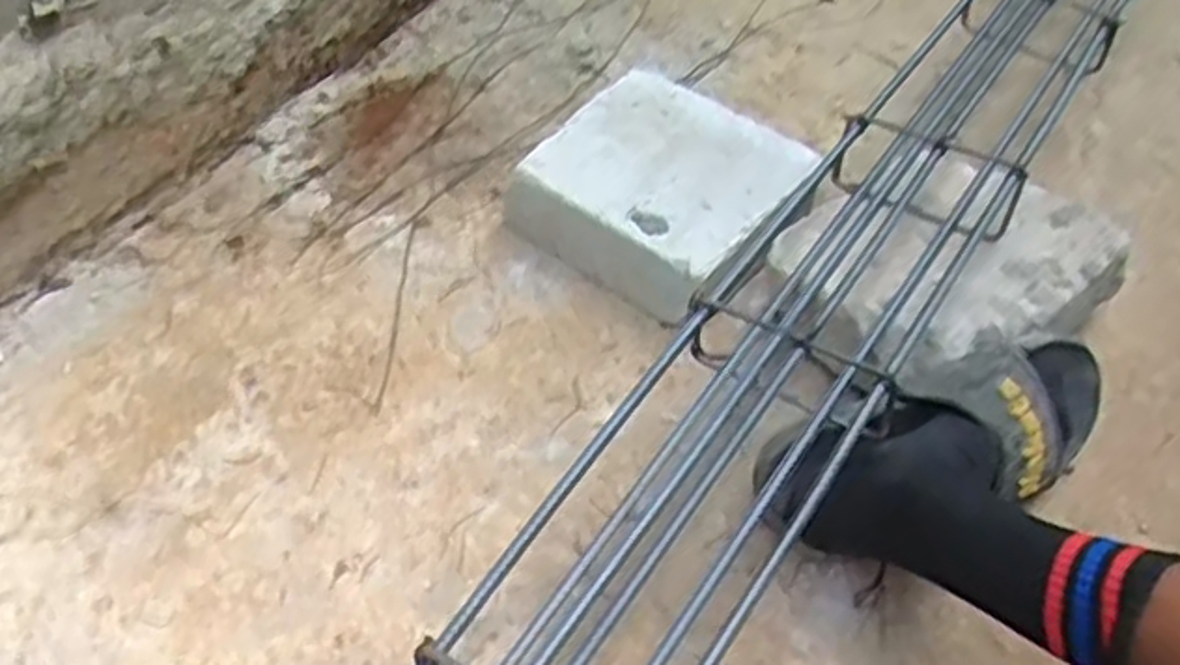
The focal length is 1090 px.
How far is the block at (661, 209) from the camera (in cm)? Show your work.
Edge pixels: (504, 219), (819, 156)
Actual size ≈ 28.8 cm
Apparent size = √((819 − 504)² + (219 − 156)²) = 321 px
Depth = focal length × actual size / apparent size = 1090 × 28.8 / 321 = 97.8 cm
